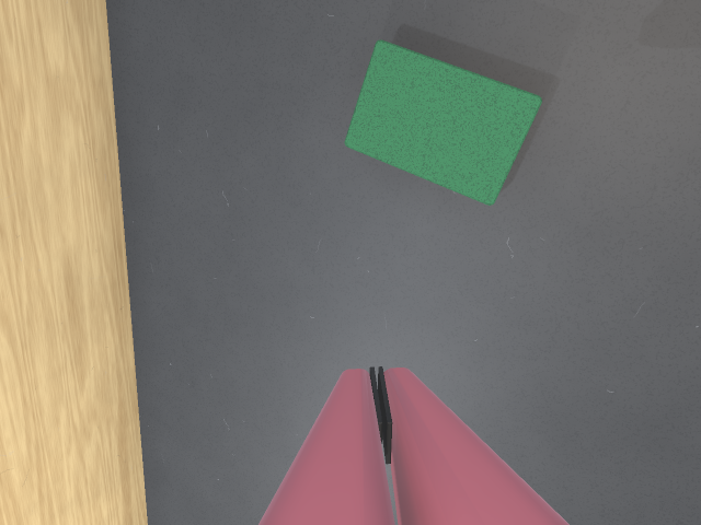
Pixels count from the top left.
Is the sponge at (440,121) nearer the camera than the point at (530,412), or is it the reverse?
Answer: It's the sponge at (440,121).
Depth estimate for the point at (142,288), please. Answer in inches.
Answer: It's about 19.5 in away.
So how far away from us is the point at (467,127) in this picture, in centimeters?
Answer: The depth is 31.0 cm.
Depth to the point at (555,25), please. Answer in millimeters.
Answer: Roughly 304 mm.
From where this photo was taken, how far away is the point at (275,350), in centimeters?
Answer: That's 45.9 cm.
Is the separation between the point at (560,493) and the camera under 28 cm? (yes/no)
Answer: no
